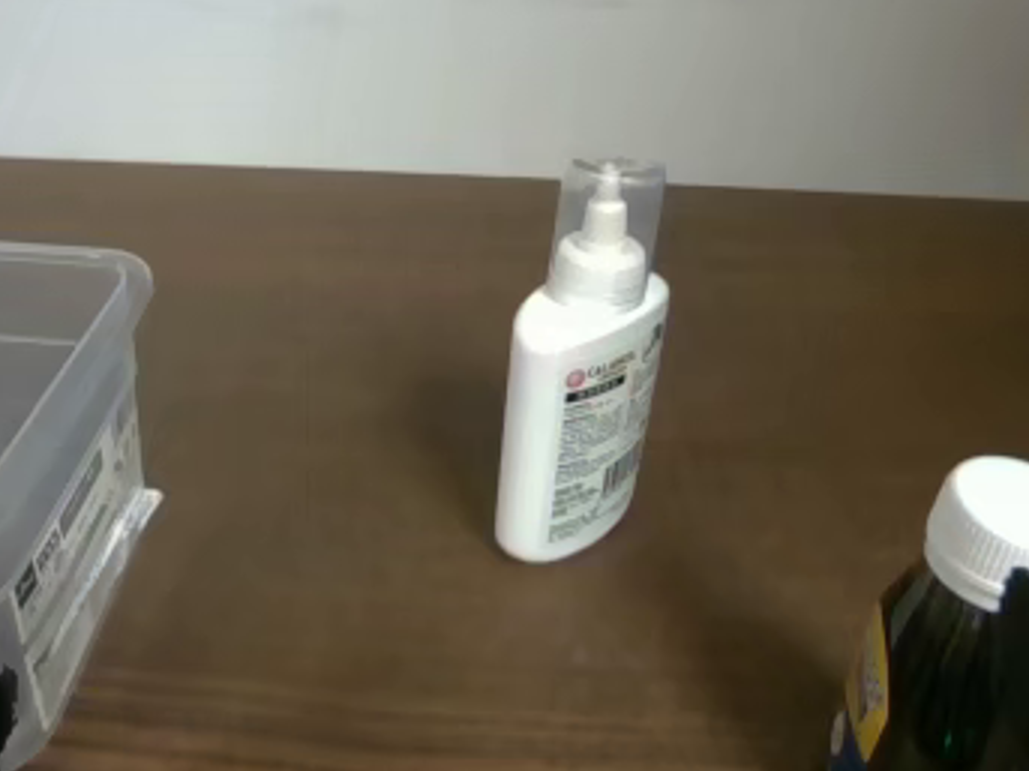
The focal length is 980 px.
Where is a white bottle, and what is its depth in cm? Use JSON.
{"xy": [589, 325], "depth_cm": 29.0}
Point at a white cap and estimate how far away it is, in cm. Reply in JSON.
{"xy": [1015, 520], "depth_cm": 20.0}
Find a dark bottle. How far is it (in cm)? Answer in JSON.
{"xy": [922, 745], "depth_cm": 21.9}
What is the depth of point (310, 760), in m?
0.267
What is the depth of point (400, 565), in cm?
33.2
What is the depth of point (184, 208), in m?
0.569
